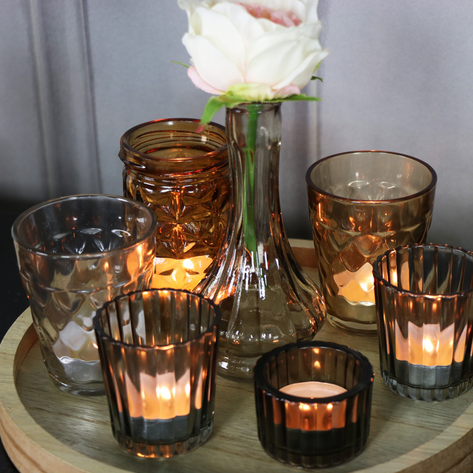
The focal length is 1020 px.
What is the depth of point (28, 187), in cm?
86.8
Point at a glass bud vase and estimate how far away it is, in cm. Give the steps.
Pixel: (260, 252)
Edges: (250, 375), (253, 103)
Size in the image = sqrt((253 - 250)^2 + (375 - 103)^2) = 272 px
True size: about 15.9 cm
Distance from the camera = focal length * true size / size in the image = 1020 * 15.9 / 272 = 59.6 cm
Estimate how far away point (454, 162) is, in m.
0.727
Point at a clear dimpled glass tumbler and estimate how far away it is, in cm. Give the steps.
Pixel: (81, 275)
Edges: (60, 386), (97, 195)
Size in the image = sqrt((97 - 60)^2 + (386 - 195)^2) = 195 px
True size: about 11.2 cm
Distance from the camera = focal length * true size / size in the image = 1020 * 11.2 / 195 = 58.6 cm
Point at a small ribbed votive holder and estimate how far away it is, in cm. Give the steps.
Pixel: (159, 369)
Edges: (154, 289), (164, 456)
Size in the image = sqrt((164 - 154)^2 + (456 - 289)^2) = 167 px
True size: about 8.7 cm
Distance from the camera = focal length * true size / size in the image = 1020 * 8.7 / 167 = 53.1 cm
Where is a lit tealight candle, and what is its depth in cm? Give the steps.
Pixel: (429, 344)
Edges: (395, 343), (464, 347)
Size in the image = sqrt((464 - 395)^2 + (347 - 343)^2) = 69 px
True size: about 3.8 cm
Distance from the camera = focal length * true size / size in the image = 1020 * 3.8 / 69 = 56.2 cm
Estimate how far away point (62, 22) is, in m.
0.773
